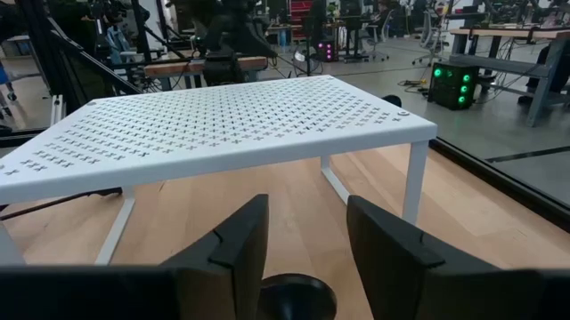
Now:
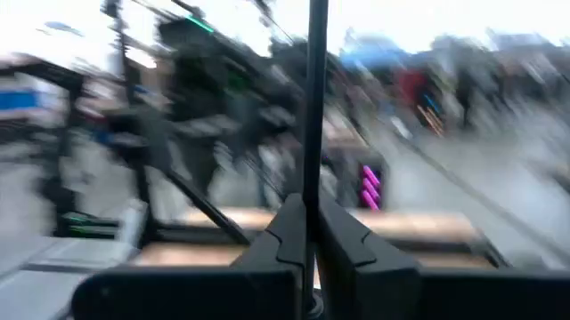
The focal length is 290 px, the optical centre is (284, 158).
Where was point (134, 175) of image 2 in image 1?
[45, 67]
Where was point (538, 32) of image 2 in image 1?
out of view
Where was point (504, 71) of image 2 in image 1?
out of view
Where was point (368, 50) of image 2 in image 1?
out of view
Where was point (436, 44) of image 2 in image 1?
out of view
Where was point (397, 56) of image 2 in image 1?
out of view
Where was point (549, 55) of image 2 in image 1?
out of view
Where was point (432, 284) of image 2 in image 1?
on the gripper
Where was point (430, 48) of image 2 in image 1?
out of view
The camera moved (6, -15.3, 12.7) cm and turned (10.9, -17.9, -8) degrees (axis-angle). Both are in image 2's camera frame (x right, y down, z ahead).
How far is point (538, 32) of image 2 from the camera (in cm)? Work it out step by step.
Match in image 1: out of view, so can't triangulate
Estimated depth ≈ 400.4 cm
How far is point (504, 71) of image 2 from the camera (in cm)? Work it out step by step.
Match in image 1: out of view, so can't triangulate
Estimated depth ≈ 417.6 cm
